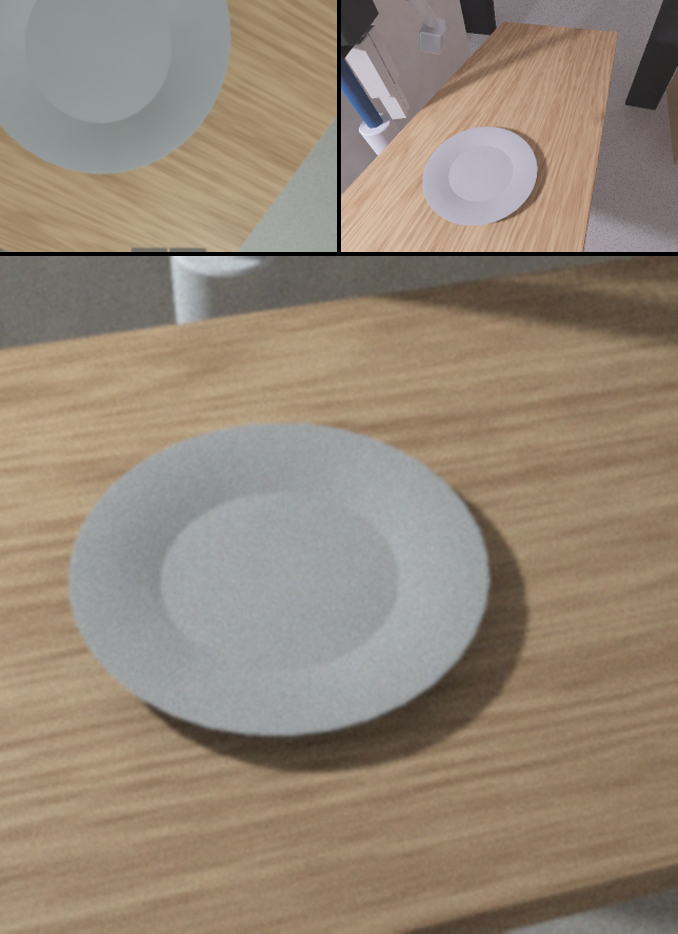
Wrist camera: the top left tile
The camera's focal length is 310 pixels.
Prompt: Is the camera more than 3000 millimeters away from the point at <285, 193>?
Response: No

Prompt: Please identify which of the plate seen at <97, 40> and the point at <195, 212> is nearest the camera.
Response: The plate seen at <97, 40>

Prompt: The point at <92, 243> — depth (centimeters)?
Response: Approximately 36.8 centimeters

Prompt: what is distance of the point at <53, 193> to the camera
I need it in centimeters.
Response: Approximately 34.9 centimeters

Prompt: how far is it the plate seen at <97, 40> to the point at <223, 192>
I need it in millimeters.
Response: Approximately 223 millimeters

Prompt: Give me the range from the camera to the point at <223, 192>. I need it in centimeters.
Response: Approximately 36.9 centimeters

